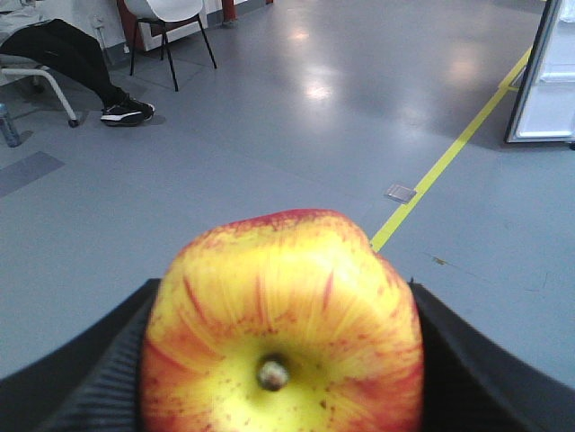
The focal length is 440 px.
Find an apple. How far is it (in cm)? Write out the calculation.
Location: (283, 334)
Edges: (149, 320), (419, 320)
Apparent size = 419 - 149 = 270 px
Actual size: about 5.8 cm
Depth = focal length * actual size / apparent size = 440 * 5.8 / 270 = 9.5 cm
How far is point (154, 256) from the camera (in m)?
1.800
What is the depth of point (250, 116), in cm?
275.5
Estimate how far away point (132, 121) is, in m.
2.629
